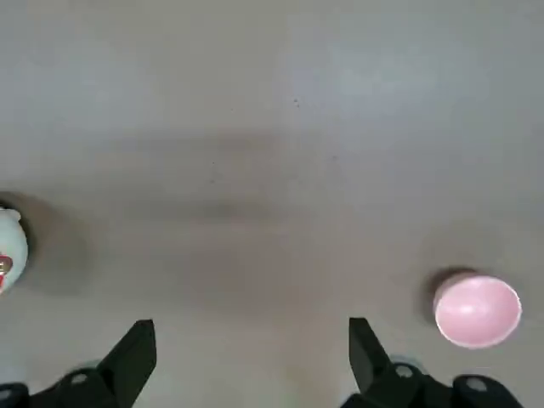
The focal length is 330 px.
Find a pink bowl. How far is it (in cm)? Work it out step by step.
Location: (478, 311)
Edge pixels: (433, 300), (518, 322)
Apparent span = sqrt((518 - 433)**2 + (322 - 300)**2) = 88 px
True span ~ 12.2 cm
Depth = focal length * true span / apparent span = 330 * 12.2 / 88 = 45.7 cm
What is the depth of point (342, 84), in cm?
46.0
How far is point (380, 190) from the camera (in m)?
0.494
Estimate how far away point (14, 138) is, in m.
0.533
